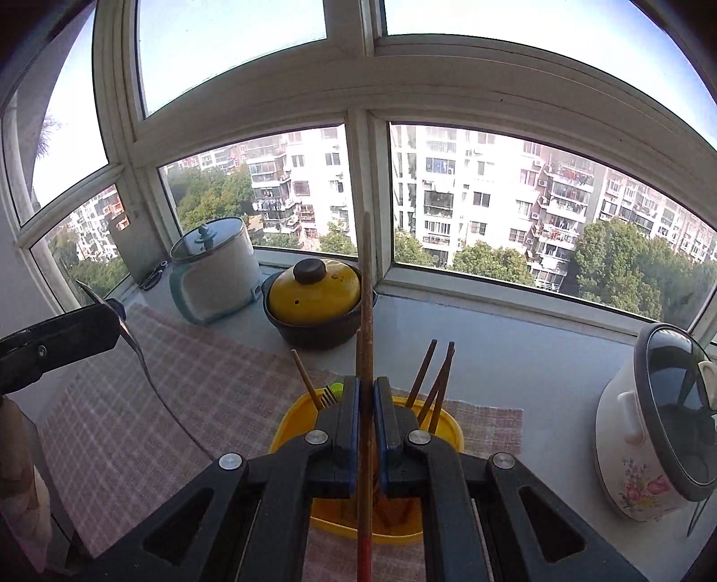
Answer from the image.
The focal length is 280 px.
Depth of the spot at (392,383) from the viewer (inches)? about 15.2 inches
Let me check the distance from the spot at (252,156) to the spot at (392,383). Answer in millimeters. about 521 millimeters
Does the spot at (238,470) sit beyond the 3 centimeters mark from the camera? yes
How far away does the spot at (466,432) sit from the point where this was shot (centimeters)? about 31.5 centimeters
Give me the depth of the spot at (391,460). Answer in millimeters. about 72 millimeters
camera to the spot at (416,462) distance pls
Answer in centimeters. about 7.2 centimeters
